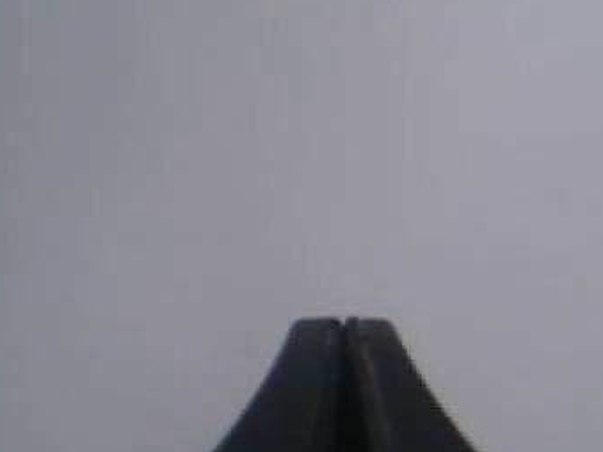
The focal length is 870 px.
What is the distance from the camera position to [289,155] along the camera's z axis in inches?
19.45

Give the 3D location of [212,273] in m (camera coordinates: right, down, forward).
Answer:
(-0.051, 0.027, 0.507)

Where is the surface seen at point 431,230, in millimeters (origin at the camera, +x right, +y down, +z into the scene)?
(75, 3, 501)

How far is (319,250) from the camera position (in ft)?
1.654

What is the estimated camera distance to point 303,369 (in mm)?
102

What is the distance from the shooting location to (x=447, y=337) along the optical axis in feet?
1.681

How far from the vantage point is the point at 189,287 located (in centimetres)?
50.8

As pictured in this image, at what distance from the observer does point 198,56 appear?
1.588 ft

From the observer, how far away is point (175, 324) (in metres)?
0.513

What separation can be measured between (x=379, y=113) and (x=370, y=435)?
411mm

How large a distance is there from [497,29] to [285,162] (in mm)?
141

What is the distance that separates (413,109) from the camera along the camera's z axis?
0.489m

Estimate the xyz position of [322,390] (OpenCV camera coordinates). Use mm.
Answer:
(2, 18, 97)

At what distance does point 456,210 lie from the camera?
499 mm
